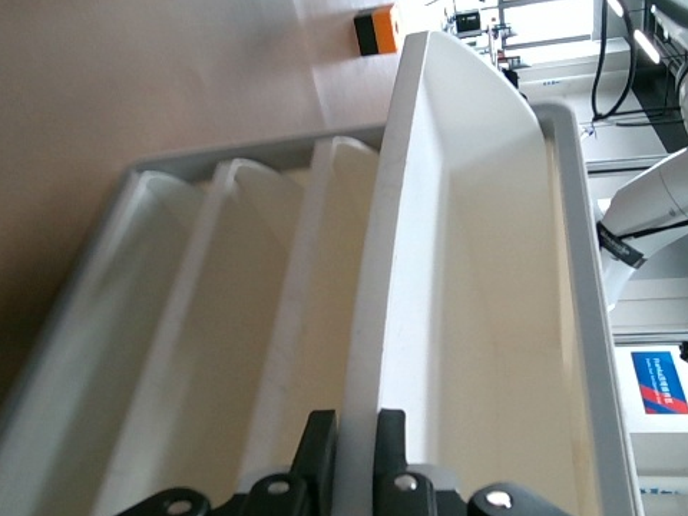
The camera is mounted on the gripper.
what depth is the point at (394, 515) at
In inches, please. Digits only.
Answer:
4.2
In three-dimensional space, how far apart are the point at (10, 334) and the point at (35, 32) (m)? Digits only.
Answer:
0.165
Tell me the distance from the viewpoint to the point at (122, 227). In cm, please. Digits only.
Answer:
34.9
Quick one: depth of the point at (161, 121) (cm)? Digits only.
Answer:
42.1
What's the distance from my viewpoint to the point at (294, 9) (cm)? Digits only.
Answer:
68.2
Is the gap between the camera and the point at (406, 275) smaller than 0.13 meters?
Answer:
no
